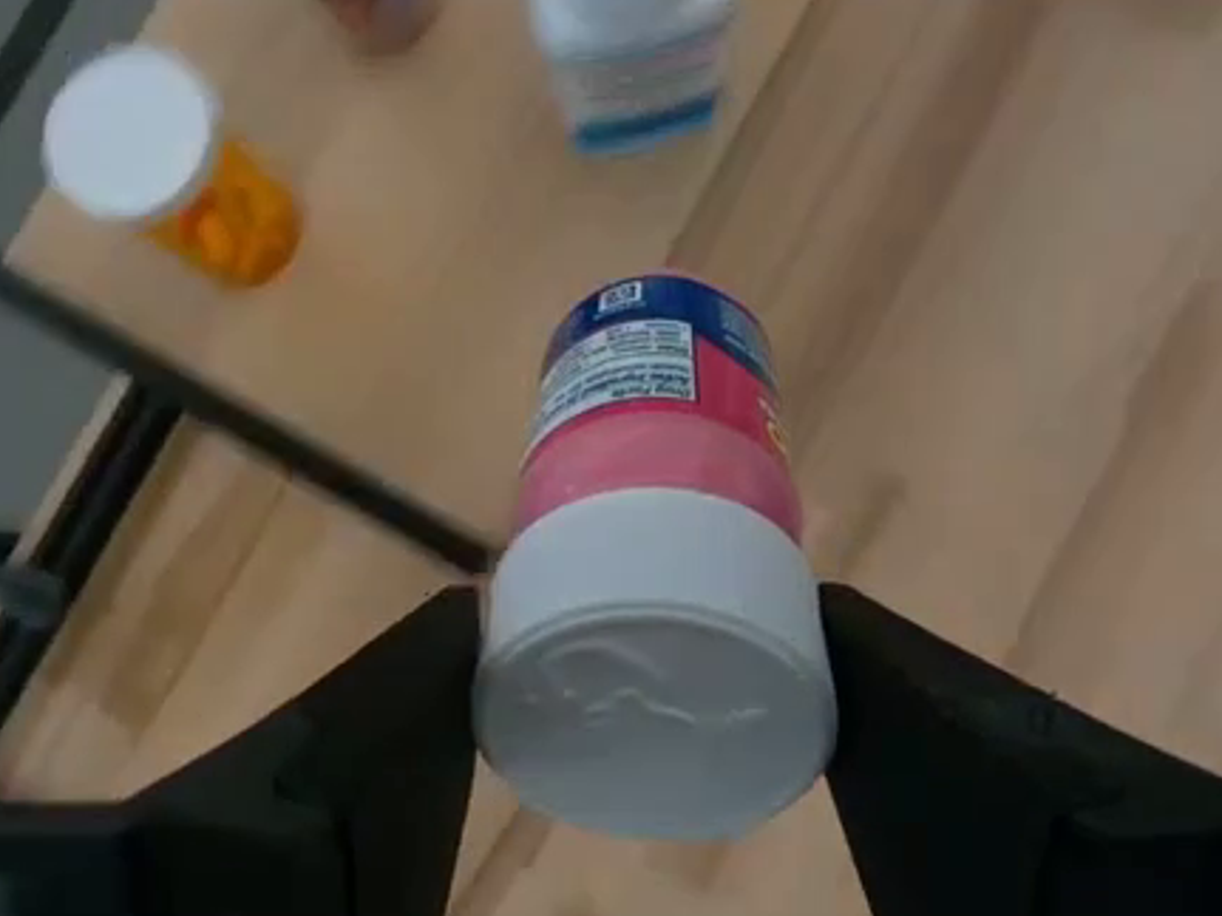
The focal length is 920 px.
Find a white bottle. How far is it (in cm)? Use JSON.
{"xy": [630, 15], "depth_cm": 21.4}
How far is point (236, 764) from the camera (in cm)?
6.4
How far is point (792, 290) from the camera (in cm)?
42.1
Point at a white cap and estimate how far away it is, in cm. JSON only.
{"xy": [656, 693], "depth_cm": 8.9}
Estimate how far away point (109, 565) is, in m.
0.438
